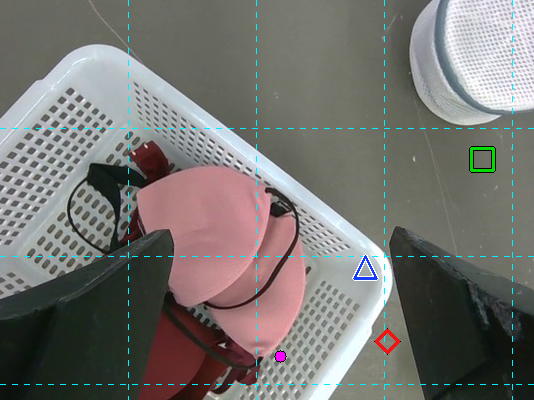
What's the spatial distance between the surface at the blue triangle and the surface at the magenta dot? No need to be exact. 13 cm
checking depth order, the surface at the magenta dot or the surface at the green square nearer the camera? The surface at the magenta dot
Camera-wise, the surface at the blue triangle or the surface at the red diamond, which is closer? The surface at the blue triangle
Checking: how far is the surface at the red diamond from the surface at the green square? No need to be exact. 25 cm
